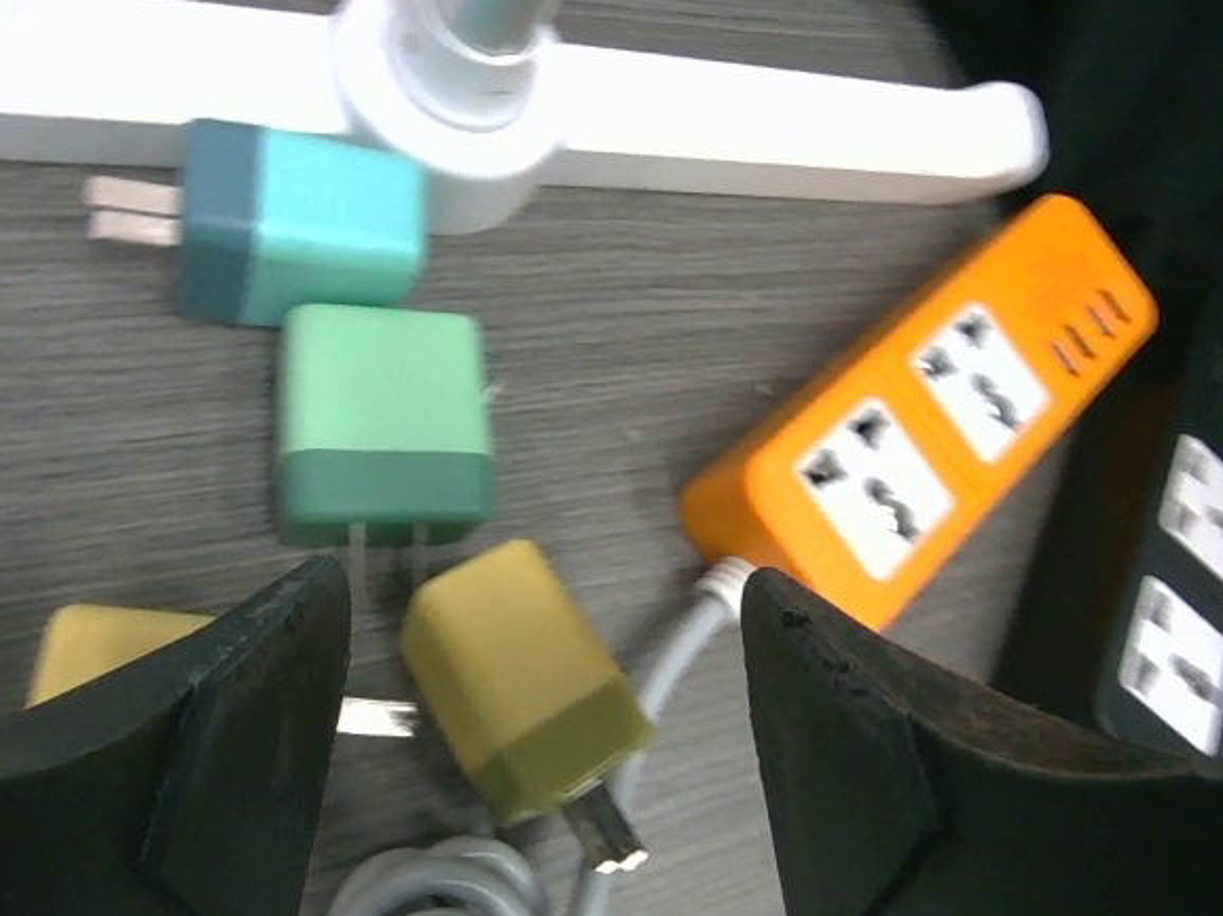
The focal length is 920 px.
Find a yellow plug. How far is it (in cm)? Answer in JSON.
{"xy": [517, 675], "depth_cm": 15.8}
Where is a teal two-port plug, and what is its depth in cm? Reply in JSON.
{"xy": [293, 210], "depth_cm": 16.8}
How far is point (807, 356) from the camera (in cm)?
25.5
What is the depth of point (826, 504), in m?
0.20
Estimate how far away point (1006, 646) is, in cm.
25.2
